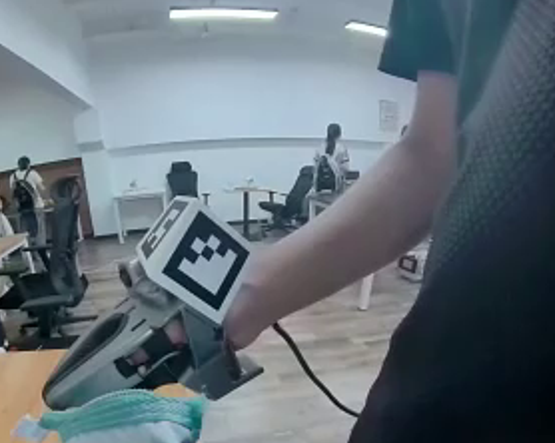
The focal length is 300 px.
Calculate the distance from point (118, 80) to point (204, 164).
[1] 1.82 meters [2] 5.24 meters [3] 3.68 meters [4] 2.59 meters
1
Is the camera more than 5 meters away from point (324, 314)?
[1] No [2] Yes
1
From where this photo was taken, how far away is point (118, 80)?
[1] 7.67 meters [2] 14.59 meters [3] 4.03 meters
3
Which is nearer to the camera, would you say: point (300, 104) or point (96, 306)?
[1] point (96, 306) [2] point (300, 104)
1
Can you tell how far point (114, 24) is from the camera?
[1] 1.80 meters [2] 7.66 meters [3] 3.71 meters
3
